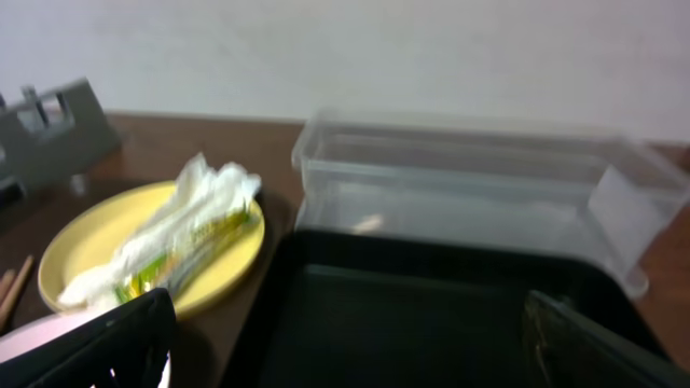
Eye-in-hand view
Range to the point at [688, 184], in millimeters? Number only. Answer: 267
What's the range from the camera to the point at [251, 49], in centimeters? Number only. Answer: 55
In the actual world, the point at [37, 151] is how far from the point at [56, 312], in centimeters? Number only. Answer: 23
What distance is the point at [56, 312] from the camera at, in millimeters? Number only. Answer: 266
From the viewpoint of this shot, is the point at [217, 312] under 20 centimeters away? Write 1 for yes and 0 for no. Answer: 0
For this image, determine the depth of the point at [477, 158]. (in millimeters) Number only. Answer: 389
